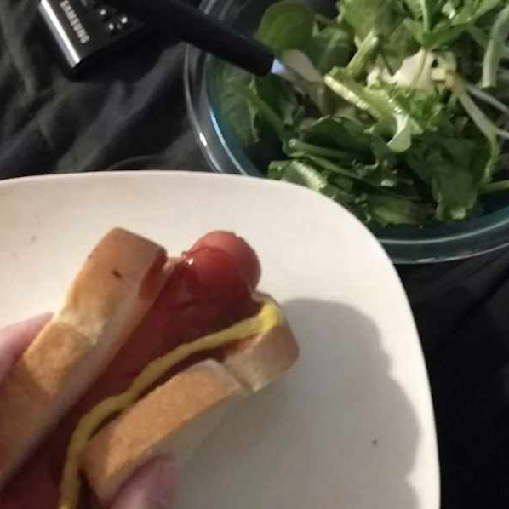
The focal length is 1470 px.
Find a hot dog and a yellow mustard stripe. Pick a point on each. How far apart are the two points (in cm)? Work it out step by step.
Hot dog: pixel (122, 378), depth ~ 54.2 cm
Yellow mustard stripe: pixel (132, 397), depth ~ 53.5 cm
Gap in the image plane ~ 0.8 cm
Depth gap = 54.2 - 53.5 = 0.7 cm
Distance = sqrt(gap in the image plane**2 + depth gap**2) = sqrt(0.8**2 + 0.7**2) = 1.1 cm
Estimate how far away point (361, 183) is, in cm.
59.6
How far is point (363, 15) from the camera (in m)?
0.609
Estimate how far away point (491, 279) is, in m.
0.586
